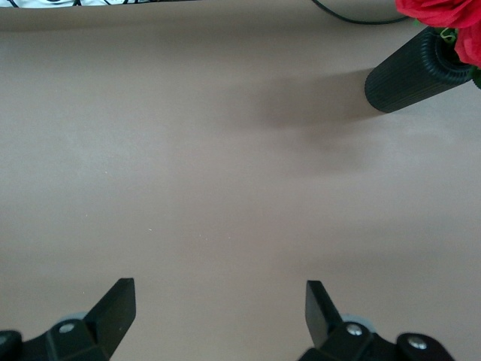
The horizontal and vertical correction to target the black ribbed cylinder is 0.267 m right and 0.186 m up.
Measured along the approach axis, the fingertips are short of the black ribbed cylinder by 0.276 m.
